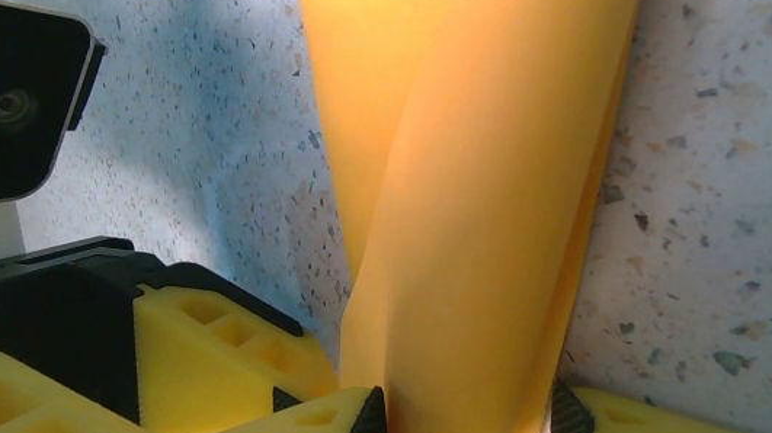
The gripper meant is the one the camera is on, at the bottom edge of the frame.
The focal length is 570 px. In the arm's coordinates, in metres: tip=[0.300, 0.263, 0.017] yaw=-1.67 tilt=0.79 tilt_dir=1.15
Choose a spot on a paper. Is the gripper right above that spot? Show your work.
Paper: pixel (474, 141)
Spot straight below the gripper: (470, 416)
Gap right in the image ≈ 0.004 m
Gap up in the image ≈ 0.046 m
Image right, in the arm's axes = (cos(yaw), sin(yaw)) = (cos(-1.67), sin(-1.67)) = (-0.099, -0.995)
Image up, in the arm's axes = (-sin(yaw), cos(yaw)) = (0.995, -0.099)
Move = gap right × image right + gap up × image up = 0.004 × (-0.099, -0.995) + 0.046 × (0.995, -0.099) = (0.045, -0.009) m
Target = tip + move = (0.300, 0.263) + (0.045, -0.009) = (0.345, 0.254) m
Distance to move = √(0.045² + (-0.009)²) = 0.046 m
Lined up (within 0.02 m)? 0.046 ≥ 0.02, so no
